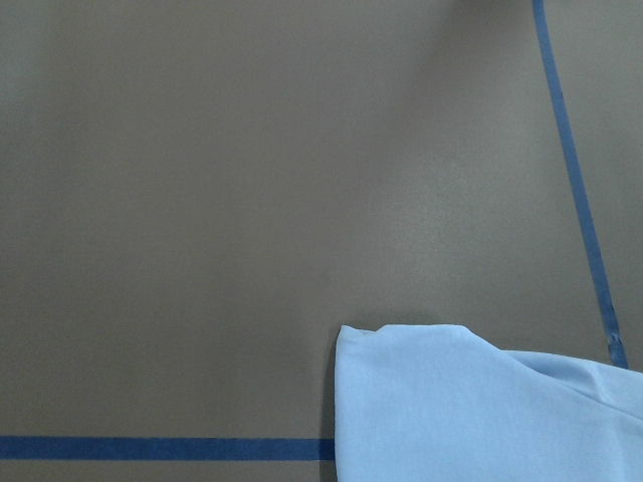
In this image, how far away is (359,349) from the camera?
249 mm

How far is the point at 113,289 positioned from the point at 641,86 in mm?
403

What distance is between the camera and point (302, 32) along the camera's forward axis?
0.331 metres

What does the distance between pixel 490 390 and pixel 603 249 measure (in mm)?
126

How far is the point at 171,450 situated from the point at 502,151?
0.270 m

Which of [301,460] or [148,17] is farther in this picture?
[148,17]

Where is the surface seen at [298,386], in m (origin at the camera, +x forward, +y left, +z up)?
(0.241, 0.012, -0.073)

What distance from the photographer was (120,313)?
0.794 ft

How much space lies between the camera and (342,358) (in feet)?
0.810

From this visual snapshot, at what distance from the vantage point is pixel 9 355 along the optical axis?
0.745 ft

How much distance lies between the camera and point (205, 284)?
0.254m

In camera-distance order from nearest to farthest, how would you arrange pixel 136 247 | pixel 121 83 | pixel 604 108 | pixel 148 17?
pixel 136 247, pixel 121 83, pixel 148 17, pixel 604 108

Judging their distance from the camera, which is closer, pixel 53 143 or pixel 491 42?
pixel 53 143

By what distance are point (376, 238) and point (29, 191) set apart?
19.8 centimetres

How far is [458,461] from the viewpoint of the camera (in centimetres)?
23.3

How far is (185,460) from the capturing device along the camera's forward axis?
0.726 ft

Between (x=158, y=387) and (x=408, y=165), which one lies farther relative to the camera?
(x=408, y=165)

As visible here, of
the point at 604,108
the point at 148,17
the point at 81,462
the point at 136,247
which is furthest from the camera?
the point at 604,108

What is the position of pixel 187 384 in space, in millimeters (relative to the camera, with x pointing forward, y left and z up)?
(234, 67, -70)

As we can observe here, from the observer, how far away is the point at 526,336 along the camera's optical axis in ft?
0.880

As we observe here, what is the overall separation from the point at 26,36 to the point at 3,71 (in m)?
0.030

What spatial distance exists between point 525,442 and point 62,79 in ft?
1.114

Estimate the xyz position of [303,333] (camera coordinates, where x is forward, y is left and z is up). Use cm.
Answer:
(25.1, 1.0, -4.9)
